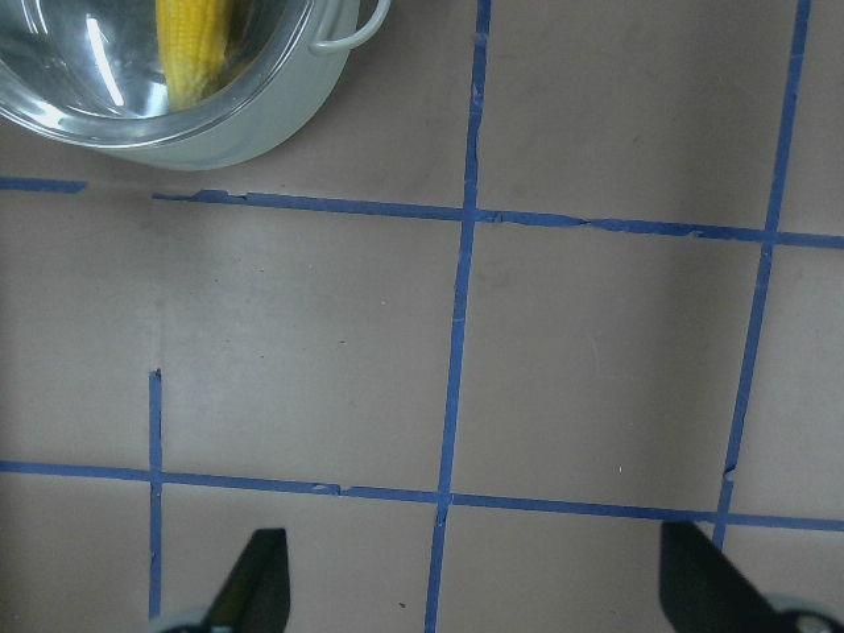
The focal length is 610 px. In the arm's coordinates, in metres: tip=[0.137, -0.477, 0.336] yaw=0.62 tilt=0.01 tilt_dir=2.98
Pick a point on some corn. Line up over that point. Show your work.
Corn: pixel (191, 27)
Where the gripper would land: (446, 349)
Error right in the image ≈ -0.155 m
Error up in the image ≈ 0.219 m
Image right, in the arm's axes = (cos(yaw), sin(yaw)) = (cos(0.62), sin(0.62)) = (0.814, 0.581)
Image up, in the arm's axes = (-sin(yaw), cos(yaw)) = (-0.581, 0.814)
Move = error right × image right + error up × image up = -0.155 × (0.814, 0.581) + 0.219 × (-0.581, 0.814) = (-0.253, 0.088) m
Goal = tip + move = (0.137, -0.477) + (-0.253, 0.088) = (-0.116, -0.389) m
Length of the move = √((-0.253)² + 0.088²) = 0.268 m
Lined up already (within 0.02 m)? 0.268 ≥ 0.02, so no
